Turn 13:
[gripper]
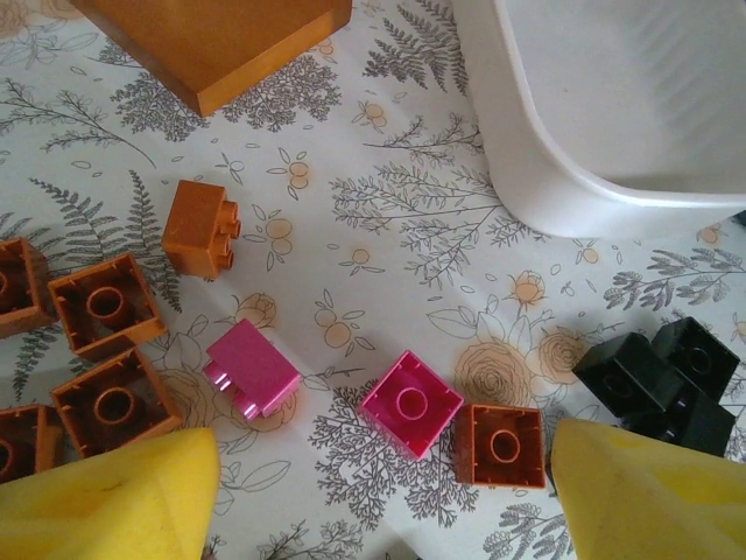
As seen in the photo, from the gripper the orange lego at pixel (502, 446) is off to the right.
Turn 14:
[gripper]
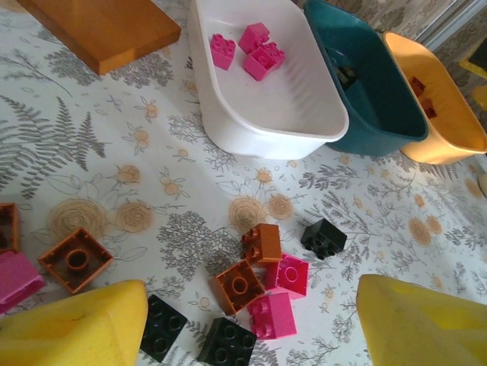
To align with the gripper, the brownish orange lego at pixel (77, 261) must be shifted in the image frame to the right.
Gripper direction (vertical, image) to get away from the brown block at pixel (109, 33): down.
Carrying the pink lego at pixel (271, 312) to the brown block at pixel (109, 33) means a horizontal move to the left in the frame.
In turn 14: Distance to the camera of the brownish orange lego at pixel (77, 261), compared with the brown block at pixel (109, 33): closer.
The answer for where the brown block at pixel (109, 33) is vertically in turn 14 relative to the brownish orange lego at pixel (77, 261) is up.
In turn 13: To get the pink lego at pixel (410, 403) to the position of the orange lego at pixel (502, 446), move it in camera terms 3.9 cm to the right, 2.0 cm down and 0.5 cm forward.
